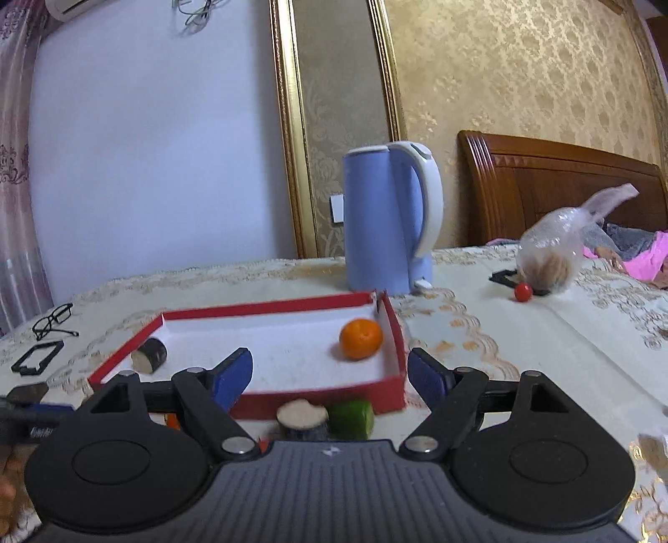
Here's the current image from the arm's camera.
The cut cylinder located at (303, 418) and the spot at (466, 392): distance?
0.149 m

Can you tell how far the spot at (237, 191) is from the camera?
1.057 m

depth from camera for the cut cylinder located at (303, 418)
0.198 m

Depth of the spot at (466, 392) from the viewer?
0.076 m

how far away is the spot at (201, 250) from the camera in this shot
1.096 m

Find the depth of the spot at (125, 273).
1.078 m

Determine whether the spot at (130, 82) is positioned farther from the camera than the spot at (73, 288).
Nope

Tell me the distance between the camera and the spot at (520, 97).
1.003 m

